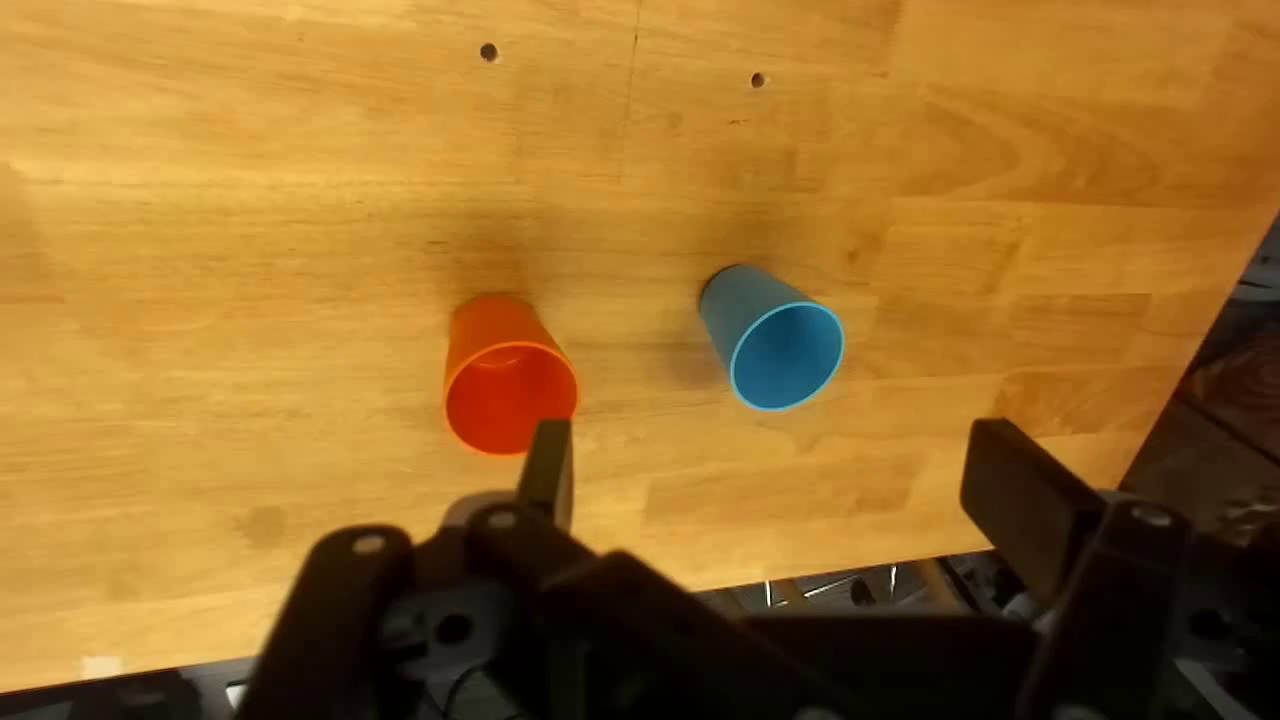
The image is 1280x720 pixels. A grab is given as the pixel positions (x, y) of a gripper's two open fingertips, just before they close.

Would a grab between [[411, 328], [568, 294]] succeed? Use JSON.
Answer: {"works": false, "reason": "slips"}

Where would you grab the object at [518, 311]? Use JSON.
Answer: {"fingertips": [[432, 397], [582, 364]]}

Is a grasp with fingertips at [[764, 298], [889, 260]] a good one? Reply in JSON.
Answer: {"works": false, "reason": "finger_hits_object"}

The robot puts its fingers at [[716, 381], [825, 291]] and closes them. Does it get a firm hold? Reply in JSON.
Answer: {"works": true}

